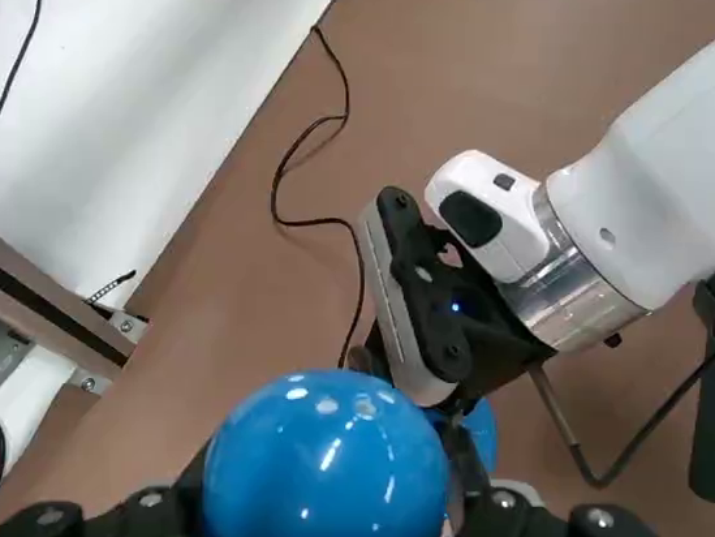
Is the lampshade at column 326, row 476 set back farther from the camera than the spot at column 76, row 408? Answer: no
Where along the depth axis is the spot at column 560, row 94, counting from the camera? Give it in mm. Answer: 601 mm
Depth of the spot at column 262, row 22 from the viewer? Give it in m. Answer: 0.697 m
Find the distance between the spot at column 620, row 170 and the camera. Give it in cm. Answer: 22.1 cm
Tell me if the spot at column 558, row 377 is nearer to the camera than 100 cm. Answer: yes
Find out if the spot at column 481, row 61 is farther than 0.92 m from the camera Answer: no
